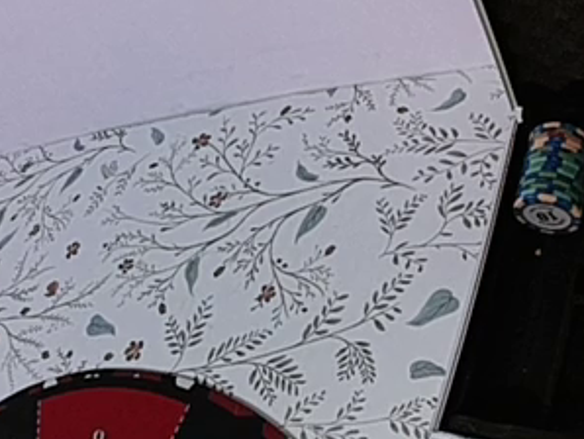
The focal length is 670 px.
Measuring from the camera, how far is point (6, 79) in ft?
1.980

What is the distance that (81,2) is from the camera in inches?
19.85

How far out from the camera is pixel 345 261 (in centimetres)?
42.7

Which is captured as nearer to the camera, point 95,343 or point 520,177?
point 520,177

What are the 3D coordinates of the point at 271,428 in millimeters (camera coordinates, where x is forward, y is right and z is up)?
(377, -12, -121)

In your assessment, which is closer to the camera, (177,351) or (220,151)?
(177,351)

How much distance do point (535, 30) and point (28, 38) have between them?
42.7 cm

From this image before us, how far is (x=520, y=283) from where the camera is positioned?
352 mm

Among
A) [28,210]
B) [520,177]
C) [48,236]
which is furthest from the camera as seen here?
[28,210]

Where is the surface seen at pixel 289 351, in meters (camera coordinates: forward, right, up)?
(0.406, -0.002, -0.081)

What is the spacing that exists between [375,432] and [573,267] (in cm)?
14.0

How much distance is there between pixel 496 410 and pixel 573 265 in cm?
8.9

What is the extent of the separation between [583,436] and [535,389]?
36 mm

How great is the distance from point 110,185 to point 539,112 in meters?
0.377

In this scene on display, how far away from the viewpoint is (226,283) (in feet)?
1.516

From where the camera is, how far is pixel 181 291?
47.6 centimetres

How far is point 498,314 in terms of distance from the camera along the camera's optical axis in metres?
0.340

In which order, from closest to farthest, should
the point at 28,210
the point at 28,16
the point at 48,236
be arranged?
the point at 28,16
the point at 48,236
the point at 28,210

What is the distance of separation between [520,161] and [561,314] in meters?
0.099

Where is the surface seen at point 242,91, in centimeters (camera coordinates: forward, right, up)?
(55.8, -4.2, 10.8)

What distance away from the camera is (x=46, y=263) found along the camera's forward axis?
566 mm

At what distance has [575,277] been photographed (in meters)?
0.331

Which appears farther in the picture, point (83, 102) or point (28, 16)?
point (83, 102)
